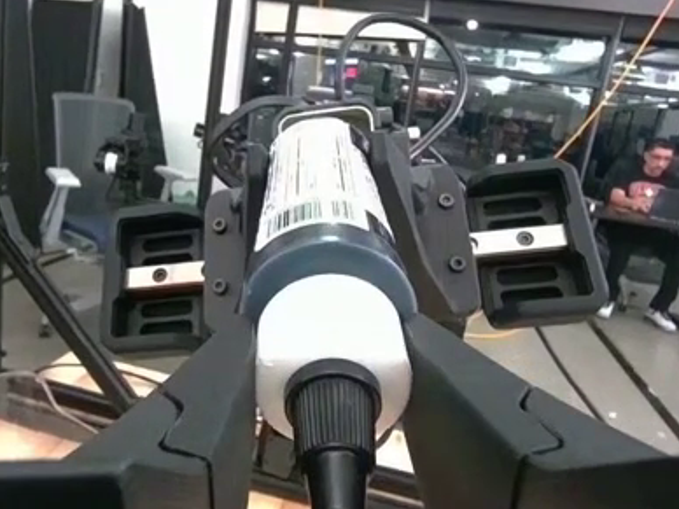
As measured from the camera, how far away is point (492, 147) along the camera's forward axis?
4.512 m

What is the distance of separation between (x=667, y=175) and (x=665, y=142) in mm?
238

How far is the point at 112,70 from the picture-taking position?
11.214ft

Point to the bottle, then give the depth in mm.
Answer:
[322,237], 103 mm

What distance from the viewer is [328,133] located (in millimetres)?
157

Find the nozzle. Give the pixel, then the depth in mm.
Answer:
(336, 434), 83 mm

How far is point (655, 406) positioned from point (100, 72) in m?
3.607

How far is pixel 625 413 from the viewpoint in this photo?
2912 mm

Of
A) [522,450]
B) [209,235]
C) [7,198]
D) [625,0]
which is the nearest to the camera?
[522,450]

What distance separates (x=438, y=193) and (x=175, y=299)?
0.353 ft

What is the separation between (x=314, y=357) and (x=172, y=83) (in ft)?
12.778

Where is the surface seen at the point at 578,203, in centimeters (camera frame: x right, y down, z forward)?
(8.8, -1.9, 21.8)

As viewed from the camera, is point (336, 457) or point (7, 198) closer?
point (336, 457)

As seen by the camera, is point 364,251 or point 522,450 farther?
point 364,251

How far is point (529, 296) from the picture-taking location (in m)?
0.210

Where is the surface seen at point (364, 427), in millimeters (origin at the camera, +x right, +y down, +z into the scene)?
(4, 26, 85)

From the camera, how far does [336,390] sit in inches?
3.41

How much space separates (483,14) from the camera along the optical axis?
4304mm

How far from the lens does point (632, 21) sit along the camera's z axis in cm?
415.3
